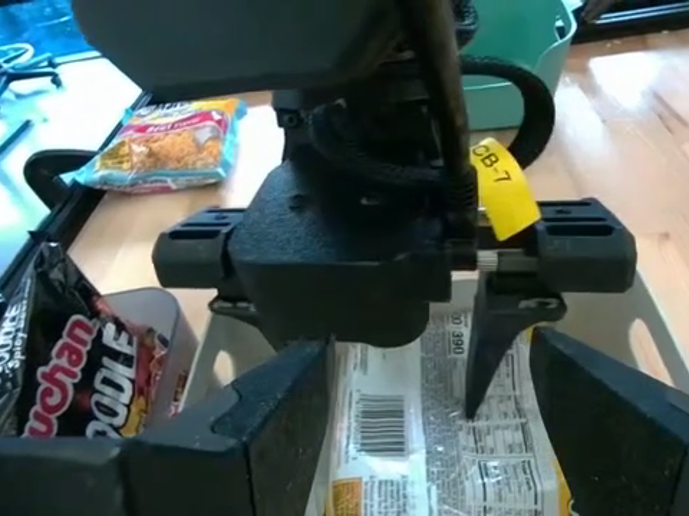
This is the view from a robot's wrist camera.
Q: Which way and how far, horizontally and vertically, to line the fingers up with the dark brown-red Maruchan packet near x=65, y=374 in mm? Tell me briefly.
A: Shift 137 mm left and 48 mm down.
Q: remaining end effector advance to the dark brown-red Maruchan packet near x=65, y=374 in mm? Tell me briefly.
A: Approximately 58 mm.
